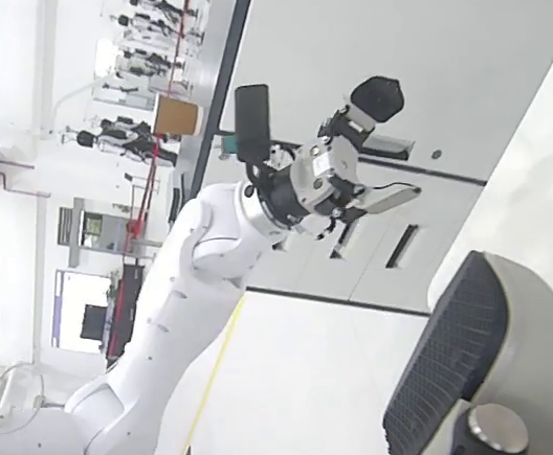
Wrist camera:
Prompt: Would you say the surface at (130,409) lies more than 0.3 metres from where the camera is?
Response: yes

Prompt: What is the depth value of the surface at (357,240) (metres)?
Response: 1.091 metres

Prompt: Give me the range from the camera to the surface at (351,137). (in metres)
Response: 0.513 metres

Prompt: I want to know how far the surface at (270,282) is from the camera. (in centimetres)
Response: 109.2 centimetres

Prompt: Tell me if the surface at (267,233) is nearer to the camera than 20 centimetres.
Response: no

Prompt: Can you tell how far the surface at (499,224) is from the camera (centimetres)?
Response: 62.3 centimetres

